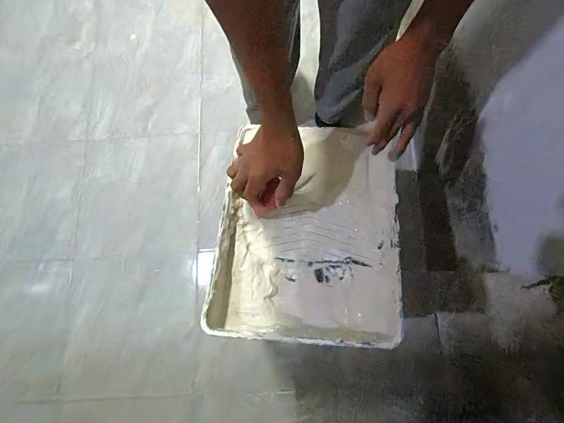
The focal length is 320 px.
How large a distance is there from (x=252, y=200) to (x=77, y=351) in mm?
877

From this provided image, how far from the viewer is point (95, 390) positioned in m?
1.00

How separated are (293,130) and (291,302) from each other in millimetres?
269

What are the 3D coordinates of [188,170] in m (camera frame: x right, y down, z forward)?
(-0.295, -0.136, 1.061)

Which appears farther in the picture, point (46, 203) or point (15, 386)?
point (46, 203)

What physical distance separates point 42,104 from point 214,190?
2.242 feet

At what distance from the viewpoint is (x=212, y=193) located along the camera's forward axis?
105.8 centimetres

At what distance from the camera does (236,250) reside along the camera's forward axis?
53.8 centimetres

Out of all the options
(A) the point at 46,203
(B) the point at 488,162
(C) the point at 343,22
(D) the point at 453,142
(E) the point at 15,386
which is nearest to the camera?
(B) the point at 488,162

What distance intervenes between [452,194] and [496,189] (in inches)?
6.83

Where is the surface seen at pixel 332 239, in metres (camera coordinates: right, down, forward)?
(0.087, 0.046, 0.540)

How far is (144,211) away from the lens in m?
1.07

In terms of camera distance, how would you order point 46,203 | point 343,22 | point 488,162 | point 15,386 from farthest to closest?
point 46,203
point 15,386
point 343,22
point 488,162

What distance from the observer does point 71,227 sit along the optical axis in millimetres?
1068

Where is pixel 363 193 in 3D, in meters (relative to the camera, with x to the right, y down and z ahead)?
(0.141, -0.032, 0.540)

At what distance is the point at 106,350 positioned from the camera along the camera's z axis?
3.389ft

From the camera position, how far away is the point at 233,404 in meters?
0.93

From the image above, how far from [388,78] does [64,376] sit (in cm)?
114.8

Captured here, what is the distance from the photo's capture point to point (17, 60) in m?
1.29

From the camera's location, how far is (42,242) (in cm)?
111.1

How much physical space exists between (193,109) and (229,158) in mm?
213

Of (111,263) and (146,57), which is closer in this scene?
(111,263)

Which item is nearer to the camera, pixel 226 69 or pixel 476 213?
pixel 476 213
